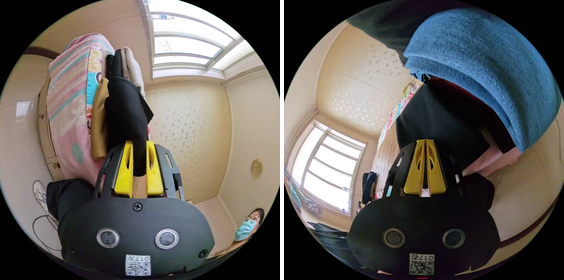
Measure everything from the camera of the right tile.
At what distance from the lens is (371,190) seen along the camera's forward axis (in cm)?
63.6

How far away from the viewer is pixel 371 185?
2.164 feet
